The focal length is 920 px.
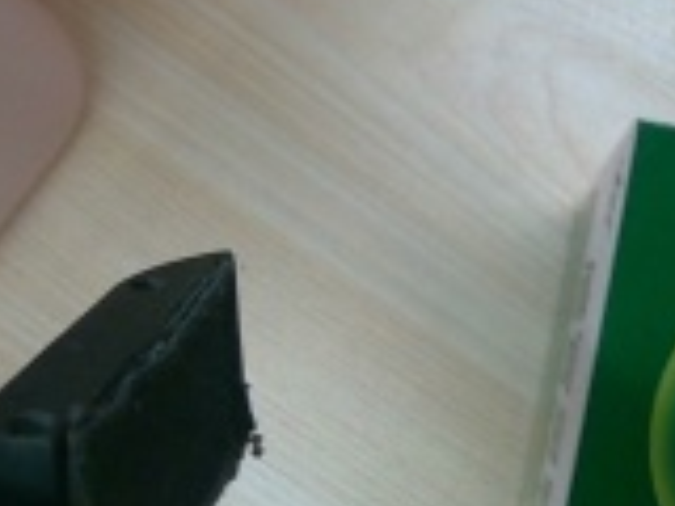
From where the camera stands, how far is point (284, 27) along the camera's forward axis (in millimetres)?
222

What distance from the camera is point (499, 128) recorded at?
0.212m

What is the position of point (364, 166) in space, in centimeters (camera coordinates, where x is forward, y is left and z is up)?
(21.5, -0.7, 2.0)

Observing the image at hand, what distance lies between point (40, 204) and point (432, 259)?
9.1 cm

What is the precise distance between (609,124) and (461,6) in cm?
4.5

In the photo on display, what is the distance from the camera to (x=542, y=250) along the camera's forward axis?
0.207 metres

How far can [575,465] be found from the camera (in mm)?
129

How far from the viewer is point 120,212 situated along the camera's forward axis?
223mm

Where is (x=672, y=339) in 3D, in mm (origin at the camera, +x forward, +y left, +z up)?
(128, -49, -13)

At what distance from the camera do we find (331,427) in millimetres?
210

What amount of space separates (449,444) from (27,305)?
0.101 metres

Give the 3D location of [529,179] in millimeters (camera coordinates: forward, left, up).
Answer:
(209, -45, 17)

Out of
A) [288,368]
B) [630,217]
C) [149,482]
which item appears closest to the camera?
[149,482]

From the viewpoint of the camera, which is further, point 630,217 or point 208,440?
point 630,217

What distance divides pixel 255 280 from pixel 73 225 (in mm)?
44

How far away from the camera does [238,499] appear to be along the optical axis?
0.211 meters

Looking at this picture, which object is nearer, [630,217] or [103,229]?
[630,217]

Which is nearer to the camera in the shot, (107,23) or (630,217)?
(630,217)

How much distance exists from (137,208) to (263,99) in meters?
0.038

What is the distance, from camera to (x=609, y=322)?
13.0 cm

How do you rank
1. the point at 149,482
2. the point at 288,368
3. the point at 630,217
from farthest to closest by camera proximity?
the point at 288,368
the point at 630,217
the point at 149,482

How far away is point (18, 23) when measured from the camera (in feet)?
0.623

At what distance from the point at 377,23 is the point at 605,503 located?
132mm
